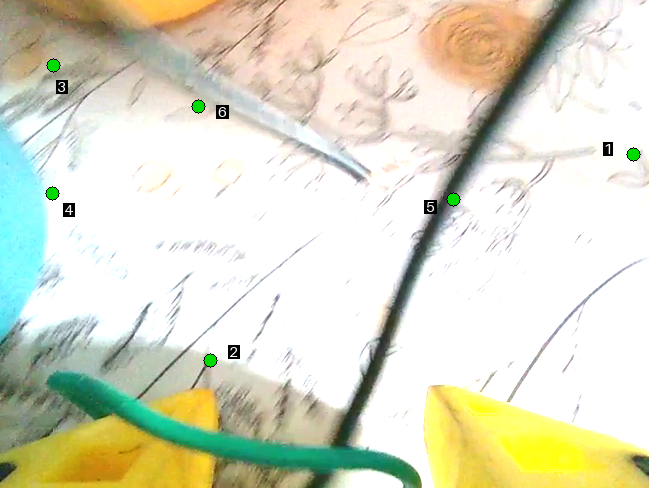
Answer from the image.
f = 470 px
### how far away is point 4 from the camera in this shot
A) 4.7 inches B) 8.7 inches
A) 4.7 inches

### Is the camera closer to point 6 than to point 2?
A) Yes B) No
B) No

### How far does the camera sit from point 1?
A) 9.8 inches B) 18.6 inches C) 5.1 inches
C) 5.1 inches

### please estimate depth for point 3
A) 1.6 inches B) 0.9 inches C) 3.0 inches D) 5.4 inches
D) 5.4 inches

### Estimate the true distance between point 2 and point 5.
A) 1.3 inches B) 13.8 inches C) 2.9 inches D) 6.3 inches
C) 2.9 inches

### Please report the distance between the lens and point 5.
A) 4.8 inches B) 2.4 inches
A) 4.8 inches

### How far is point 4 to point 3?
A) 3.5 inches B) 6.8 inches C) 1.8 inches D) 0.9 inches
C) 1.8 inches

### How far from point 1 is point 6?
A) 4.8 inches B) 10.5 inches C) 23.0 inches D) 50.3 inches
A) 4.8 inches

